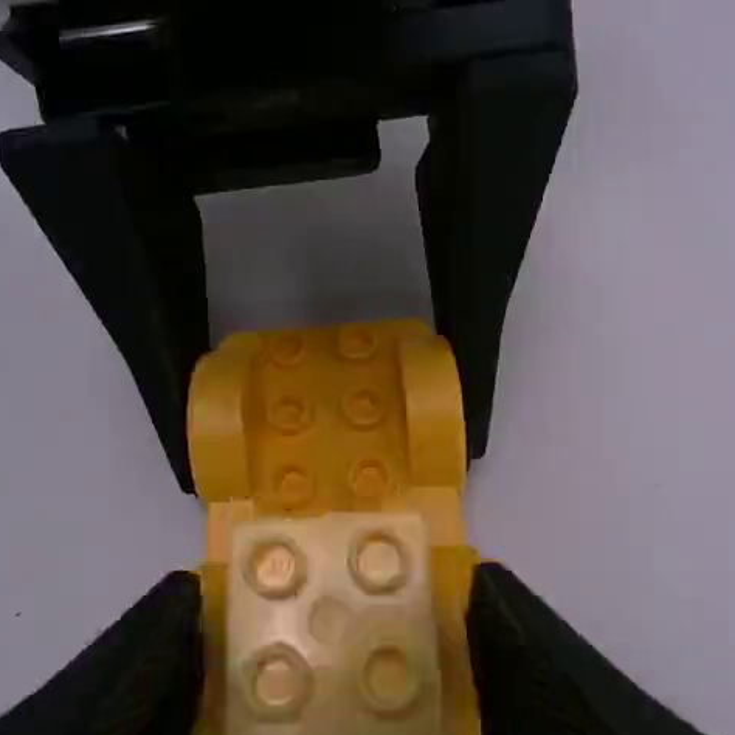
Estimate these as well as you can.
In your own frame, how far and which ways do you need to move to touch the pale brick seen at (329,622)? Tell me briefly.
0.001 m to the left, 0.004 m down and 0.001 m back, gripper frame.
